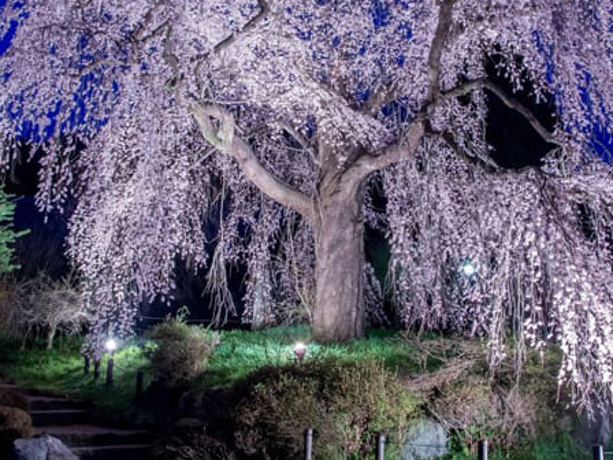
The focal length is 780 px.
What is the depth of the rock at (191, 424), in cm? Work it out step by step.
Opposite edges: (174, 423), (205, 423)
Physical size ~ 33.3 cm
Apparent size = 205 - 174 = 31 px
Distance = focal length * physical size / apparent size = 780 * 33.3 / 31 = 837.9 cm
